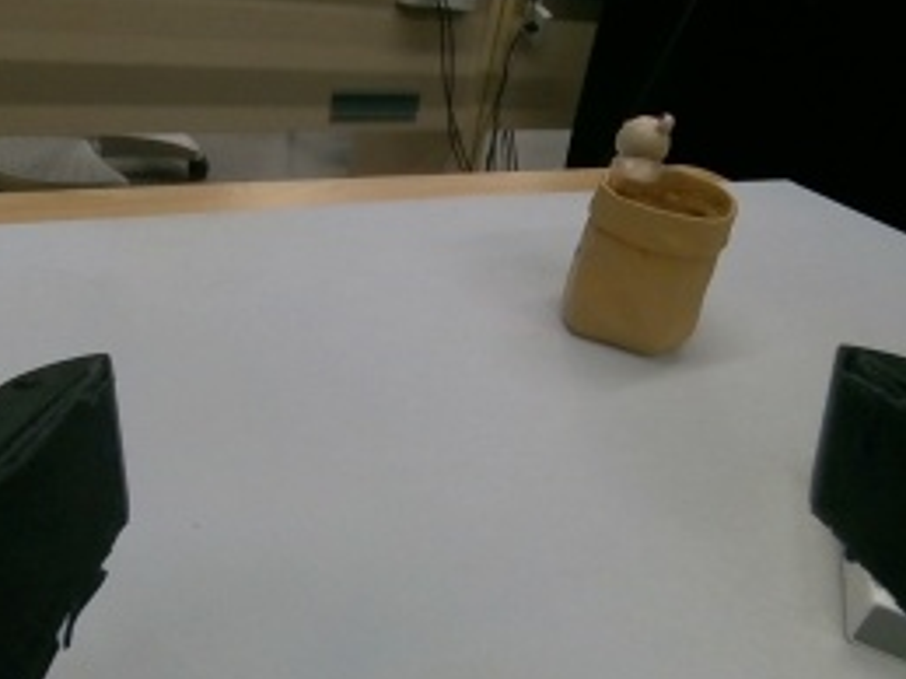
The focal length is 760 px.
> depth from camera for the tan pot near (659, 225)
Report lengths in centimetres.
about 34.1 centimetres
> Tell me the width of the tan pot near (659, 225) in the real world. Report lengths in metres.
about 0.061 metres
